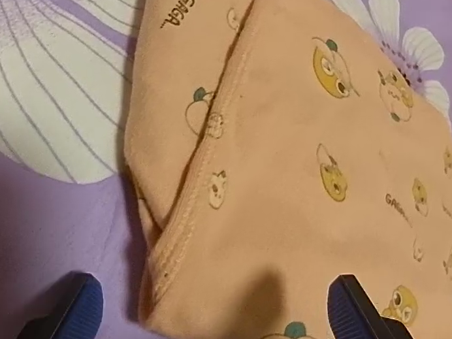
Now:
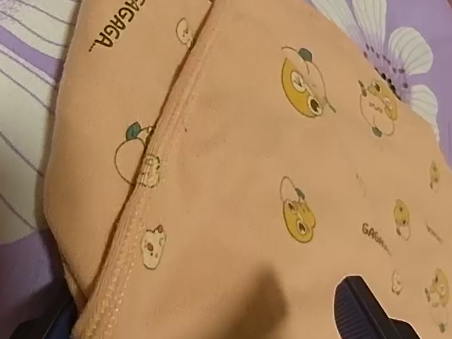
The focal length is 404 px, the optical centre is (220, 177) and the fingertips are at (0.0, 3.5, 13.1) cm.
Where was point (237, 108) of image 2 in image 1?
[280, 83]
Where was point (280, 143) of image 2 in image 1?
[315, 116]
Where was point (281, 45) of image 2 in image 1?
[312, 35]
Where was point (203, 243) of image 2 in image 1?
[258, 190]
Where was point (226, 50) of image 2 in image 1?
[268, 36]
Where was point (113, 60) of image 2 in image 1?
[180, 36]
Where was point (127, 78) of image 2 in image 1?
[192, 52]
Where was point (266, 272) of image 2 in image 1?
[309, 222]
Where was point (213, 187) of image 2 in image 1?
[264, 145]
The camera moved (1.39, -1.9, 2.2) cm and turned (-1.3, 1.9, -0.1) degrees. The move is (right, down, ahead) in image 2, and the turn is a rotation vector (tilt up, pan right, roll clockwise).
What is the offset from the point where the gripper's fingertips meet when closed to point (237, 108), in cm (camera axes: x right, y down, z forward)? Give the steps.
Same point in image 1: (280, 83)
Lens distortion: small
Without the rotation = (280, 83) rotated by (1.3, -1.9, 0.1) degrees = (267, 74)
Shift in y = 74 - 108 = -34 px
Pixels from centre = 74 - 177 = -103 px
Depth = (focal length * move down - pixels from centre * move ahead) / shift = (404 * (-1.9) - (-103) * 2.2) / (-34) = (-767.6 - (-226.6)) / (-34) = -541 / (-34) = 15.9 cm
Right of the camera = (x - centre x) * depth / focal length = (237 - 220) * 15.9 / 404 = 0.7 cm
Down from the camera = (y - centre y) * depth / focal length = (108 - 177) * 15.9 / 404 = -2.7 cm
Offset = (right, down, depth) - fingertips = (0.7, -2.7, 15.9) - (0.0, 3.5, 13.1) = (0.7, -6.2, 2.8) cm
Is that point where the fingertips would close? no
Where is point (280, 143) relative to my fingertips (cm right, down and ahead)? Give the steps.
Same point in image 1: (315, 116)
Lens distortion: small
Without the rotation = (315, 116) rotated by (1.3, -1.9, 0.1) degrees = (301, 107)
Shift in y = 107 - 143 = -36 px
Pixels from centre = 107 - 177 = -70 px
Depth = (focal length * move down - pixels from centre * move ahead) / shift = (404 * (-1.9) - (-70) * 2.2) / (-36) = (-767.6 - (-154)) / (-36) = -613.6 / (-36) = 17.0 cm
Right of the camera = (x - centre x) * depth / focal length = (280 - 220) * 17.0 / 404 = 2.5 cm
Down from the camera = (y - centre y) * depth / focal length = (143 - 177) * 17.0 / 404 = -1.4 cm
Offset = (right, down, depth) - fingertips = (2.5, -1.4, 17.0) - (0.0, 3.5, 13.1) = (2.5, -4.9, 3.9) cm
Is that point where the fingertips would close? no
